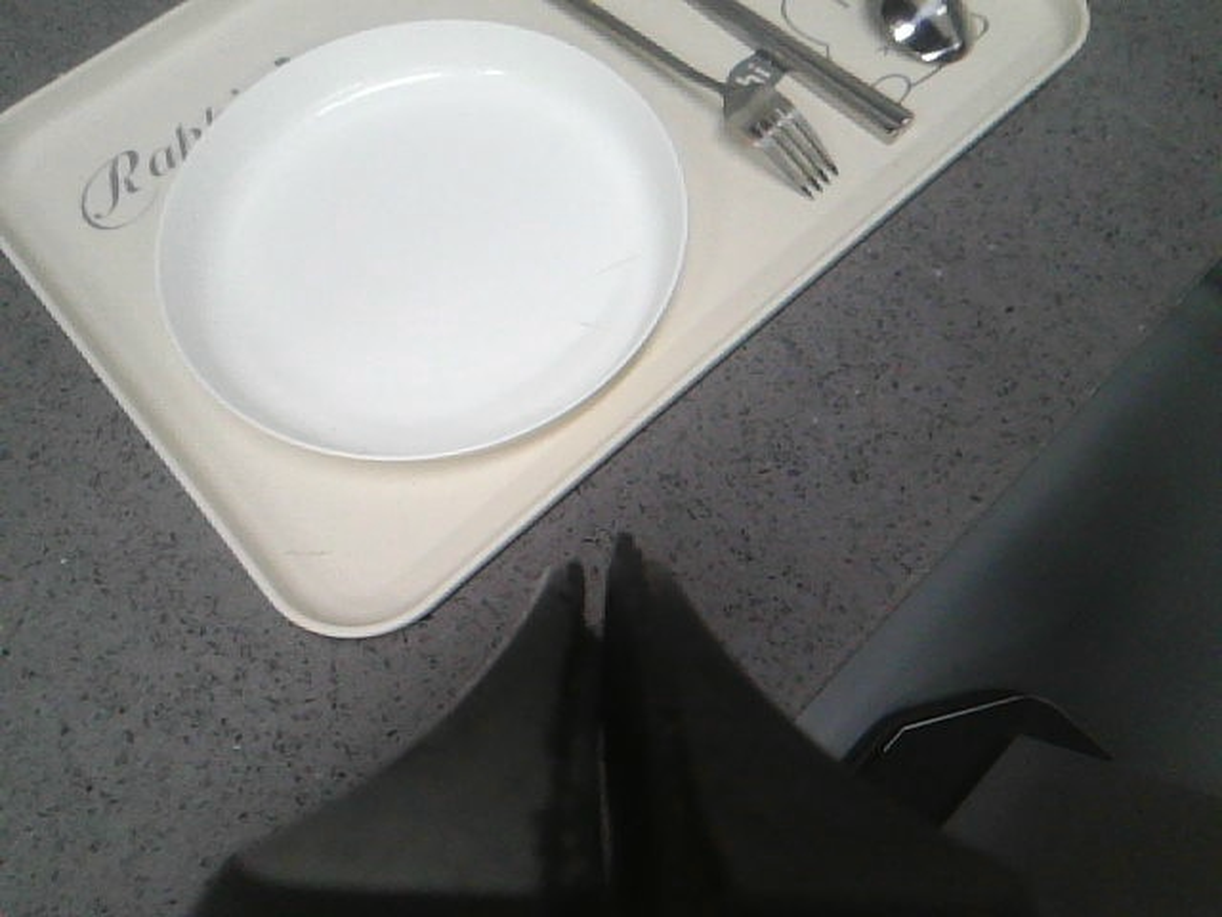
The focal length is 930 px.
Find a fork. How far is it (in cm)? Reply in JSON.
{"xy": [757, 113], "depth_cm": 34.4}
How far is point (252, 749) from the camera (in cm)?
27.4
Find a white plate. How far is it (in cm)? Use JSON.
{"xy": [422, 239], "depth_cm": 34.4}
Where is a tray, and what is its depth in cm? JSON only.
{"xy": [354, 545], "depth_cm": 29.6}
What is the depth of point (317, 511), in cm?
30.2
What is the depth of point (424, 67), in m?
0.371
